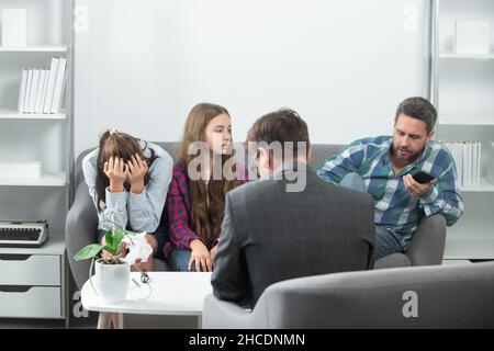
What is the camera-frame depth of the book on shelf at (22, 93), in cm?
460.9
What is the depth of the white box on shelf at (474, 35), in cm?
475.4
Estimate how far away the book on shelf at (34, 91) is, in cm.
459.8
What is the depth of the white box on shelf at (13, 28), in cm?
462.9
